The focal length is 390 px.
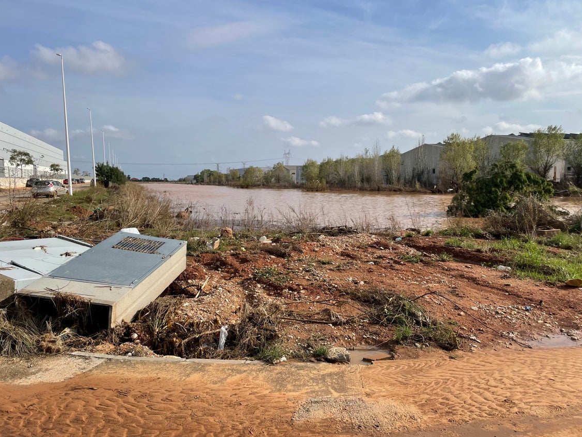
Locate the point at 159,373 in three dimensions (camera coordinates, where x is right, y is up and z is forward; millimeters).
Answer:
(-1357, -1598, 4000)

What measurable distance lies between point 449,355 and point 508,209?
14.6 metres

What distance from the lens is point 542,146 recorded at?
1812 inches

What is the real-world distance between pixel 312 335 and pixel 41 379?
315 centimetres

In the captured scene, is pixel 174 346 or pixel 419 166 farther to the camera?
pixel 419 166

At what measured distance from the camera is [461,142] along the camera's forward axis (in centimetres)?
4788

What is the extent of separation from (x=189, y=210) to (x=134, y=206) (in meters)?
6.34

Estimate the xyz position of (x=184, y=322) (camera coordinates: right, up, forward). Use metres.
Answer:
(-1.44, -1.41, 5.26)

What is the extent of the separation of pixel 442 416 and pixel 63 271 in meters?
4.99

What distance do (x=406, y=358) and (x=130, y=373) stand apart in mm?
3205

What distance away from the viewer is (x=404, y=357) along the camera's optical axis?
488cm

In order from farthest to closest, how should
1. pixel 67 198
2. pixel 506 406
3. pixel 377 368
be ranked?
pixel 67 198
pixel 377 368
pixel 506 406

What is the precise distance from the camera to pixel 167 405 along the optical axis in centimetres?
340

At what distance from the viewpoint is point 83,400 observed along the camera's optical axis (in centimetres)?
344

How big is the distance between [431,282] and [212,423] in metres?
5.85

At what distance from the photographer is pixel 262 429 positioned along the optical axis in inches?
121

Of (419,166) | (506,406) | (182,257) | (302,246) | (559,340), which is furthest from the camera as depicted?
(419,166)

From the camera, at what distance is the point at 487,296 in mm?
7176

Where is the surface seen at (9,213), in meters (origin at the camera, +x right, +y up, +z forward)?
(-7.23, 0.12, 10.01)

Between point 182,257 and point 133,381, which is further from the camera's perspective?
point 182,257

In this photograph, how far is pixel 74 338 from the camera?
15.3ft

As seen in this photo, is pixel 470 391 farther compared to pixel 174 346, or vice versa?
pixel 174 346

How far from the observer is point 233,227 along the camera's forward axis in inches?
645
